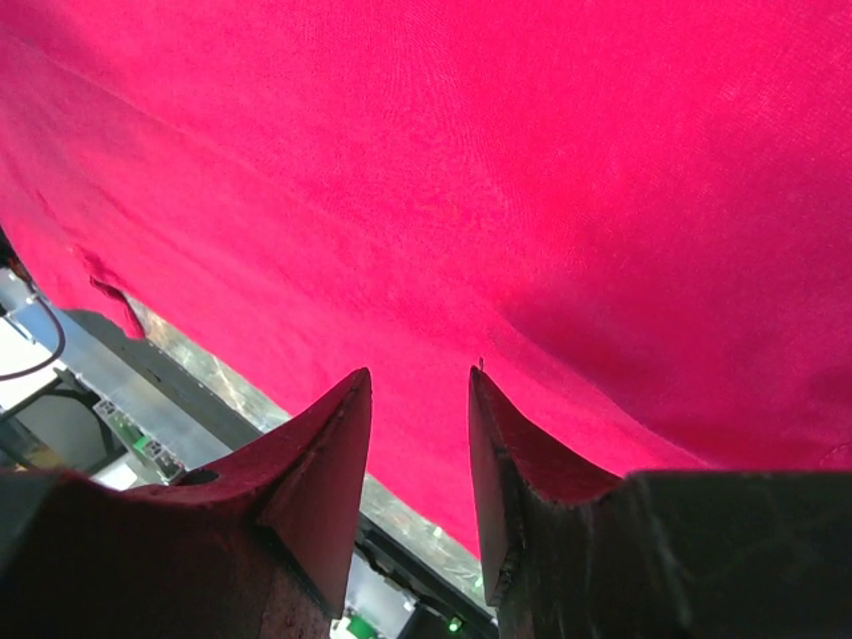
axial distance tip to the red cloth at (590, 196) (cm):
2
